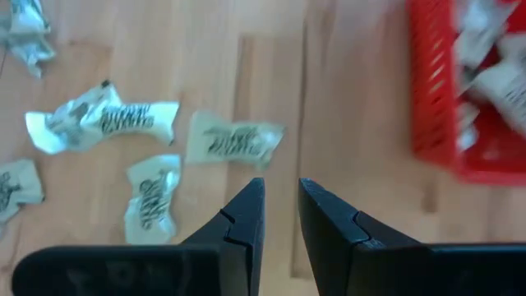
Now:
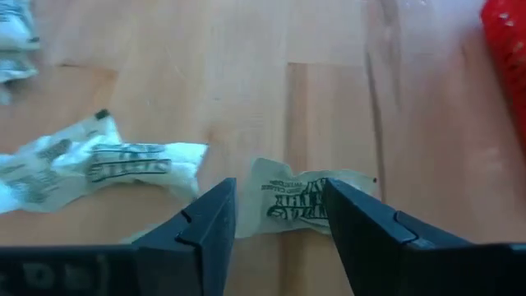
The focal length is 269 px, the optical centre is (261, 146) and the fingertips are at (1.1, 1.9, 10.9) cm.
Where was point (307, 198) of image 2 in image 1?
[236, 139]
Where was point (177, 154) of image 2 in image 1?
[158, 113]
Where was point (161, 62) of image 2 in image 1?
[143, 37]
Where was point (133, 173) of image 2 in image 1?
[130, 126]
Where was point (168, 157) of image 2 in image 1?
[153, 114]
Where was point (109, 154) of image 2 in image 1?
[113, 115]
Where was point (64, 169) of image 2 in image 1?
[87, 125]
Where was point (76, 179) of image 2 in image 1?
[95, 131]
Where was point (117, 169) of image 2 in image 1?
[119, 125]
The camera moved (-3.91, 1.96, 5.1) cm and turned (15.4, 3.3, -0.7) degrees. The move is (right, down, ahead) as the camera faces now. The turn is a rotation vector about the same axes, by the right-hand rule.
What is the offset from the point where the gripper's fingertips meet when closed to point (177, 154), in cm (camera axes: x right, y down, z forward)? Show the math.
In image 1: (158, 113)
Lens distortion: small
With the camera's turn undone = (158, 113) rotated by (-15.4, -3.3, 0.7) degrees = (139, 184)
Parallax in x = 139 - 177 = -38 px
Pixels from centre = 139 - 261 = -122 px
Depth = (focal length * move right - pixels from centre * move ahead) / parallax = (269 * (-3.91) - (-122) * 5.1) / (-38) = (-1051.79 - (-622.2)) / (-38) = -429.59 / (-38) = 11.3 cm
Right of the camera = (x - centre x) * depth / focal length = (177 - 261) * 11.3 / 269 = -3.5 cm
Down from the camera = (y - centre y) * depth / focal length = (154 - 146) * 11.3 / 269 = 0.3 cm
From the fingertips = (right, down, depth) - fingertips = (-3.5, 0.3, 11.3) - (1.1, 1.9, 10.9) = (-4.6, -1.6, 0.4) cm
Between the fingers? maybe
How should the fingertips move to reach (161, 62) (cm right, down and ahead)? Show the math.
In image 1: (143, 37)
Lens distortion: small
With the camera's turn undone = (143, 37) rotated by (-15.4, -3.3, 0.7) degrees = (134, 111)
Parallax in y = 111 - 62 = 49 px
Pixels from centre = 111 - 146 = -35 px
Depth = (focal length * move down - pixels from centre * move ahead) / parallax = (269 * 1.96 - (-35) * 5.1) / 49 = (527.24 - (-178.5)) / 49 = 705.74 / 49 = 14.4 cm
Right of the camera = (x - centre x) * depth / focal length = (161 - 261) * 14.4 / 269 = -5.4 cm
Down from the camera = (y - centre y) * depth / focal length = (62 - 146) * 14.4 / 269 = -4.5 cm
From the fingertips = (right, down, depth) - fingertips = (-5.4, -4.5, 14.4) - (1.1, 1.9, 10.9) = (-6.5, -6.4, 3.5) cm
Between the fingers? no
